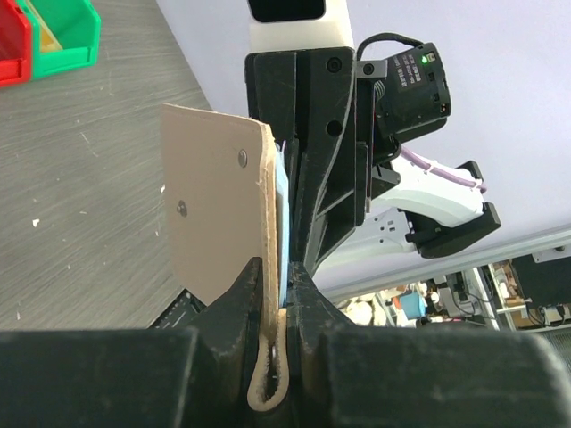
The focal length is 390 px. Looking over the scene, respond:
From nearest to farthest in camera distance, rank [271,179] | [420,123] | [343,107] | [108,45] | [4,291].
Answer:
[271,179], [343,107], [420,123], [4,291], [108,45]

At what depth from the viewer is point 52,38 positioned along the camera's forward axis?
20.77 inches

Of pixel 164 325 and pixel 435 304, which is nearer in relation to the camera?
pixel 164 325

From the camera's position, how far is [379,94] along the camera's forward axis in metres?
0.283

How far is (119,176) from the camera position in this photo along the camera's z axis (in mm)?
563

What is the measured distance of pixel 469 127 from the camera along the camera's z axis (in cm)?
76.2

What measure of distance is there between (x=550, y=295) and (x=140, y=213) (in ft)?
3.087

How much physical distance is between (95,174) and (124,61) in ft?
0.808

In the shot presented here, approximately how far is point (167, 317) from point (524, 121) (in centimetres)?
72.6

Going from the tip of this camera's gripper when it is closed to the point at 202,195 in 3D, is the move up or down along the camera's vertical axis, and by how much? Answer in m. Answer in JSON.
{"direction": "up", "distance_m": 0.027}

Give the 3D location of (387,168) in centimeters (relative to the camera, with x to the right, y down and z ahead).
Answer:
(9.5, -4.3, 36.3)

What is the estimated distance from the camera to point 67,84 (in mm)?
533

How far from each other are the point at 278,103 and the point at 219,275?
0.091 m

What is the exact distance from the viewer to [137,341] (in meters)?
0.033

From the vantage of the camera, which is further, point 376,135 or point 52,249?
point 52,249

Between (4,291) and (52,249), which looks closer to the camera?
(4,291)

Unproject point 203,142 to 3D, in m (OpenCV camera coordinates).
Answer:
(-0.034, -0.030, 0.161)

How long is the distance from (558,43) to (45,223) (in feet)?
2.783

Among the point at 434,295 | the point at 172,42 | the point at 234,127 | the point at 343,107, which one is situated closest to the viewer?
the point at 234,127

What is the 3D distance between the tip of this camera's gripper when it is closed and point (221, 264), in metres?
0.031

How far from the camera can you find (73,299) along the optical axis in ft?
1.450

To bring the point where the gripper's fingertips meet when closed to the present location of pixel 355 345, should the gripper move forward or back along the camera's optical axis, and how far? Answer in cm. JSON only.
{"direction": "back", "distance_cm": 11.6}

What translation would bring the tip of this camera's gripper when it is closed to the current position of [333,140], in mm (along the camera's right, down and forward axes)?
(28, -55, 40)

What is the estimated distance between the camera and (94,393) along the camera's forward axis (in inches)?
1.19

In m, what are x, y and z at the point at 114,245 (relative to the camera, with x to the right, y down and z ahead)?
(-0.232, 0.043, 0.518)

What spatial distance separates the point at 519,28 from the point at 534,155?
0.774ft

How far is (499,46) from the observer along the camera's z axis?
69.9cm
